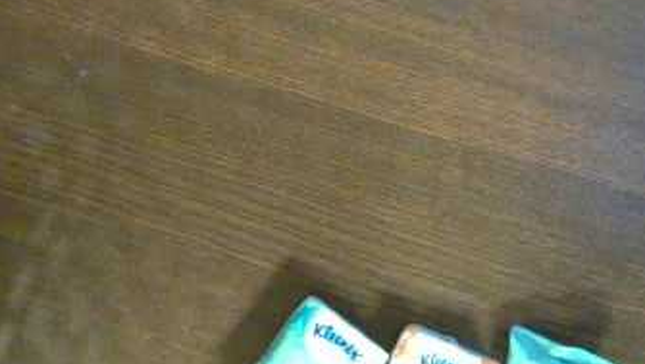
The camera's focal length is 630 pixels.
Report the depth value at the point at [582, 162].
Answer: Roughly 36.3 cm from the viewpoint.
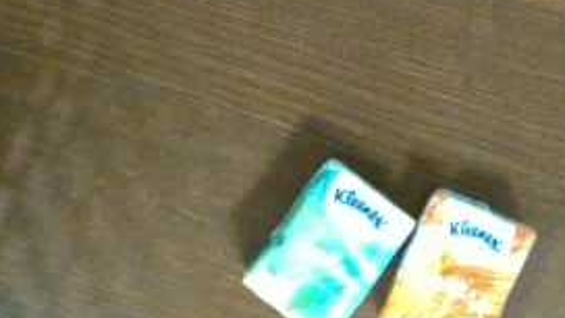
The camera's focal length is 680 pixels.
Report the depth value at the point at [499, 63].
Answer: Roughly 35.0 cm from the viewpoint.
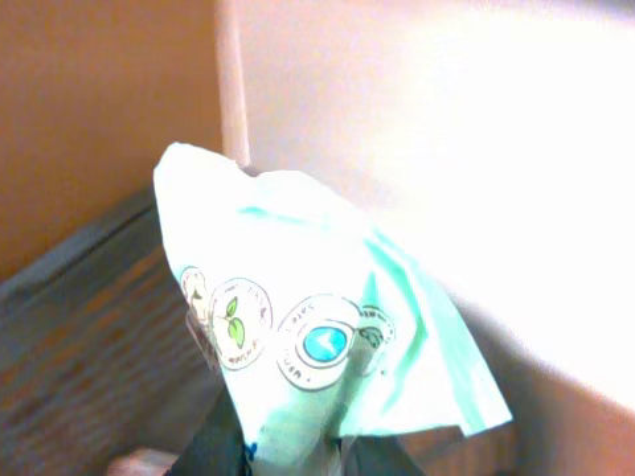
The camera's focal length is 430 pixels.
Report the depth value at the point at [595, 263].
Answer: Roughly 46.3 cm from the viewpoint.
